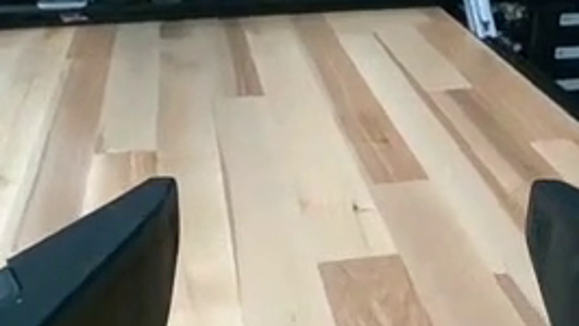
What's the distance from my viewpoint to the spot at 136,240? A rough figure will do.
0.09 metres.
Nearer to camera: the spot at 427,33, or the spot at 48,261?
The spot at 48,261.
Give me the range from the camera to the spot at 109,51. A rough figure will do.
0.59 metres.
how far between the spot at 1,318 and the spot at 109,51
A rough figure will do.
0.55 metres.
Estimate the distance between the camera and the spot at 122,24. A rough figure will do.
0.64 metres.
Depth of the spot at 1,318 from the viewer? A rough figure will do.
0.07 metres.
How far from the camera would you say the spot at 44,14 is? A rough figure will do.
0.66 metres.
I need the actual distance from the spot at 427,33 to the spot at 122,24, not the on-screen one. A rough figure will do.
0.28 metres.
